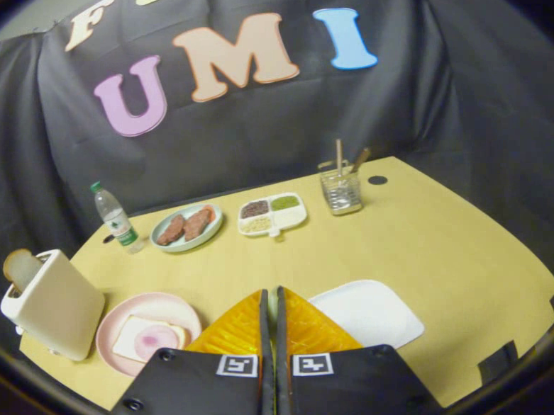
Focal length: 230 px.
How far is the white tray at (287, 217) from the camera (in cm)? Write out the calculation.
True span: about 16.6 cm
Edge pixels: (238, 225), (304, 207)
Span in the image = sqrt((304 - 238)^2 + (225 - 207)^2) = 68 px
Depth = focal length * true span / span in the image = 230 * 16.6 / 68 = 56.1 cm
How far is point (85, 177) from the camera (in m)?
0.788
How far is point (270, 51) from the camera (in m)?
0.627
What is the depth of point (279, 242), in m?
0.473
